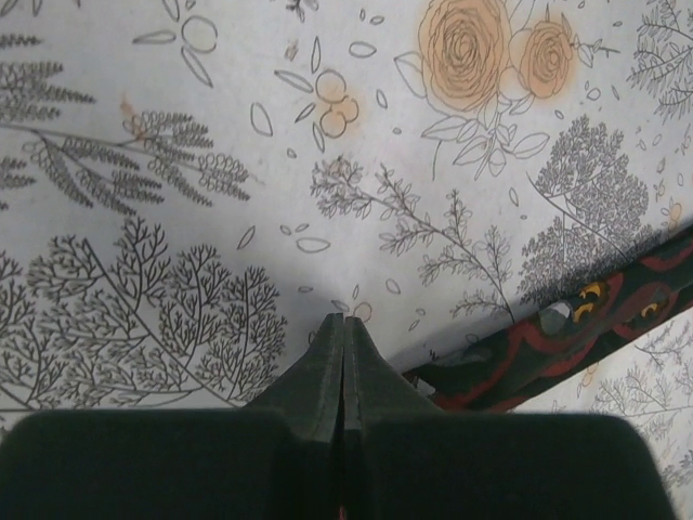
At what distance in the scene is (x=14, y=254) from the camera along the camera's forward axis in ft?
0.338

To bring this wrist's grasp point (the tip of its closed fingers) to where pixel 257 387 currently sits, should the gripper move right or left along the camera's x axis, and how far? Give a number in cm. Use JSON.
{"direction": "left", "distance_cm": 2.8}

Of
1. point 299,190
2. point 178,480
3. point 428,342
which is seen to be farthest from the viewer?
point 428,342

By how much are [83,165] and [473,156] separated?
12.0 cm

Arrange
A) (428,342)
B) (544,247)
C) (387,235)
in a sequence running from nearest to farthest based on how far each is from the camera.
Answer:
1. (387,235)
2. (428,342)
3. (544,247)

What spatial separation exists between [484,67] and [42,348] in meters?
0.153

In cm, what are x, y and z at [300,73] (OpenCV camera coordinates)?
(-1.2, -5.0, 12.5)

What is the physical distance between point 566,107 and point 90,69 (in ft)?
0.540

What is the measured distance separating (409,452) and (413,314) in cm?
13.9

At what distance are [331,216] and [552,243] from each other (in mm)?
111

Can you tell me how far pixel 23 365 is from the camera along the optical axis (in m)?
0.110

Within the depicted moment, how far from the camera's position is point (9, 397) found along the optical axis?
0.360 ft

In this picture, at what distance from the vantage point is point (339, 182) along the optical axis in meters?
0.139

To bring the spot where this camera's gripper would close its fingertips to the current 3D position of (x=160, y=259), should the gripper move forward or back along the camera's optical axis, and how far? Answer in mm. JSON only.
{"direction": "back", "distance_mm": 30}

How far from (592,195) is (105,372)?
7.94 inches

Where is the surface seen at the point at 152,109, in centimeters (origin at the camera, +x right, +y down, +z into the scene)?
(-4.5, -3.5, 10.9)

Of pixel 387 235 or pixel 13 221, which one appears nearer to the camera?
pixel 13 221

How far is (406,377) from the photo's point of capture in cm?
17.3

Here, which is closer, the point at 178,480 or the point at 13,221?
the point at 178,480

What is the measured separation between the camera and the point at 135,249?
4.54 inches

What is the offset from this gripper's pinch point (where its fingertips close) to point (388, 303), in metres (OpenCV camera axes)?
(0.015, -0.005, 0.013)

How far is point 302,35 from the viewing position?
12.2 cm

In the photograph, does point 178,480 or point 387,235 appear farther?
point 387,235

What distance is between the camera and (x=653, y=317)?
0.813 feet

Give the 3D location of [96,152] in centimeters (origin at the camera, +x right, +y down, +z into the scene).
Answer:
(-5.6, -2.4, 10.6)

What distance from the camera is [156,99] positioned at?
0.109 metres

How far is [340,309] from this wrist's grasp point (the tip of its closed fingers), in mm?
6
